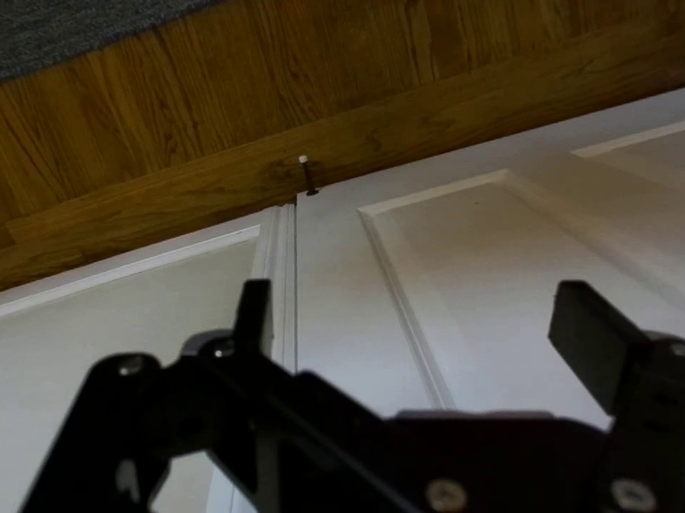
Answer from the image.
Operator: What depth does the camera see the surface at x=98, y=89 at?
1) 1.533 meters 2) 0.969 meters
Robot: 2
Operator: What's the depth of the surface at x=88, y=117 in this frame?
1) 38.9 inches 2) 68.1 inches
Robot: 1
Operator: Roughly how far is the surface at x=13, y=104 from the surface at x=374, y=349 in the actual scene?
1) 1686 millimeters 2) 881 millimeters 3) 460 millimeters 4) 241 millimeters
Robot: 2
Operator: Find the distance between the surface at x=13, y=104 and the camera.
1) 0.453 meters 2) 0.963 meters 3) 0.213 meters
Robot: 2
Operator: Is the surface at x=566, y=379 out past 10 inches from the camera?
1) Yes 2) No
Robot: 1
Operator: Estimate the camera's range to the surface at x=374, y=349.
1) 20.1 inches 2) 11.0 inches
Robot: 1
